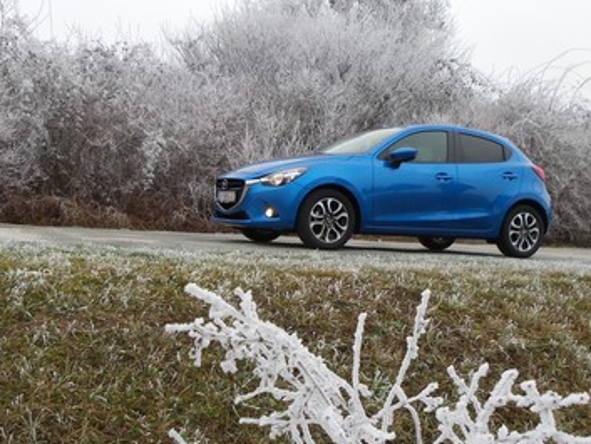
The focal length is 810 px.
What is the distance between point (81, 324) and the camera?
397 centimetres

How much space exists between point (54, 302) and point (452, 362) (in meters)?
2.17

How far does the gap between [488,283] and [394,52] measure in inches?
535

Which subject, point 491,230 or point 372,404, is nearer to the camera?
point 372,404

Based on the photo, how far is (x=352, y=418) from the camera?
2.49 metres

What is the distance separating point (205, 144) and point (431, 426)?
10045mm

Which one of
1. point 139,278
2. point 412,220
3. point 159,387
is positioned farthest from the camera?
point 412,220

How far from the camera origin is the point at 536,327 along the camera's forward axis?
516 cm

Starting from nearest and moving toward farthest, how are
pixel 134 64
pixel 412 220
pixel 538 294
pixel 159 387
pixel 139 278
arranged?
pixel 159 387 → pixel 139 278 → pixel 538 294 → pixel 412 220 → pixel 134 64

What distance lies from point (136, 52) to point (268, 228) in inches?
228

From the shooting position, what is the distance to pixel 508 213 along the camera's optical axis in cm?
1081

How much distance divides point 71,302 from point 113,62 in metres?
9.85

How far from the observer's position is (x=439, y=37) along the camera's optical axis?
85.0ft

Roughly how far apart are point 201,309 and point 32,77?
30.7 feet

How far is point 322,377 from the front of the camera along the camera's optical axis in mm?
2414

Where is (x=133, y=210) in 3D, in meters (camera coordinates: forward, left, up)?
(12.80, 2.61, 0.19)

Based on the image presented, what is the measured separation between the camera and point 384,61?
57.4ft

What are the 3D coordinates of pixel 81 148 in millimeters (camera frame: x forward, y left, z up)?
(12661, 3411, 1174)

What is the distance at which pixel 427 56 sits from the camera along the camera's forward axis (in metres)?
19.3

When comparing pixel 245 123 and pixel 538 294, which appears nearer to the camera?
pixel 538 294

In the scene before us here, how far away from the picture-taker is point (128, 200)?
1284cm

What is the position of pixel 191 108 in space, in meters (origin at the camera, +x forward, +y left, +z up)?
(13.61, 1.76, 1.93)

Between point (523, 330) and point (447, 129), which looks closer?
point (523, 330)
